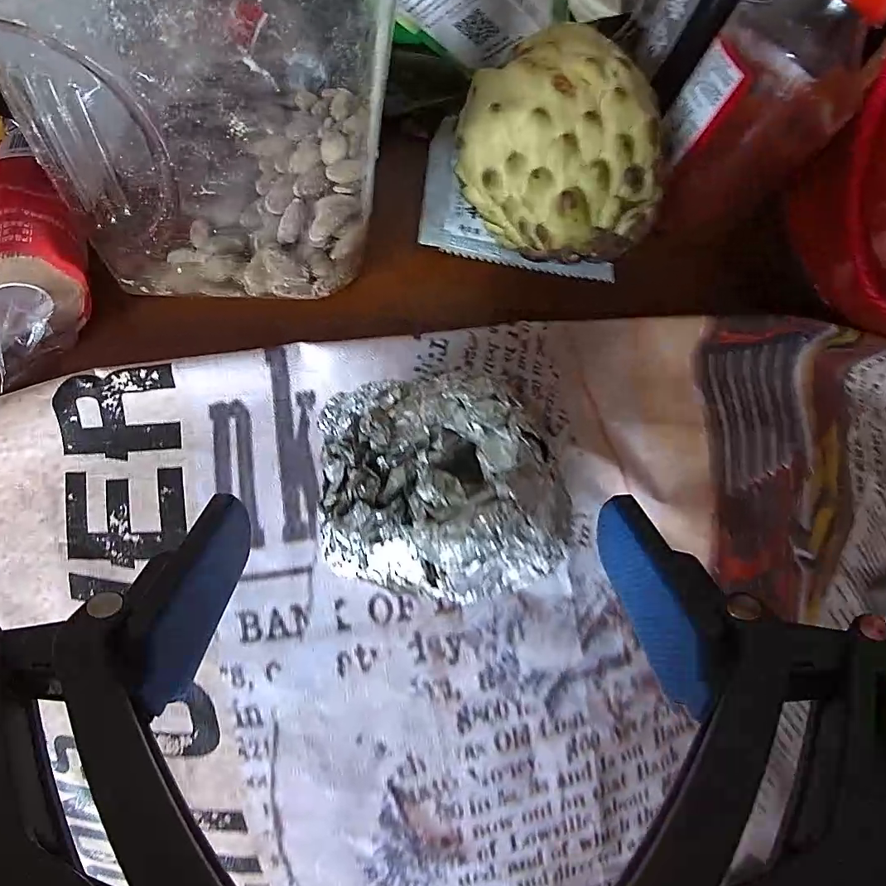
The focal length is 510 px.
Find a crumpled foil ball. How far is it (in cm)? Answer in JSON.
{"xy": [438, 488], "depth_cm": 12.0}
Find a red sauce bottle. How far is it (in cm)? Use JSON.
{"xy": [777, 74], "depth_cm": 11.2}
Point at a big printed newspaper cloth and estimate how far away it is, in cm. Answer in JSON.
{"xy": [421, 744], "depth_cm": 11.6}
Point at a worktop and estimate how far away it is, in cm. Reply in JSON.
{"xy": [587, 297], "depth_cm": 17.4}
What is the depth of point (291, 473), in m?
0.138
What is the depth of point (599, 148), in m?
0.125
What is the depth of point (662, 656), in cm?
7.5
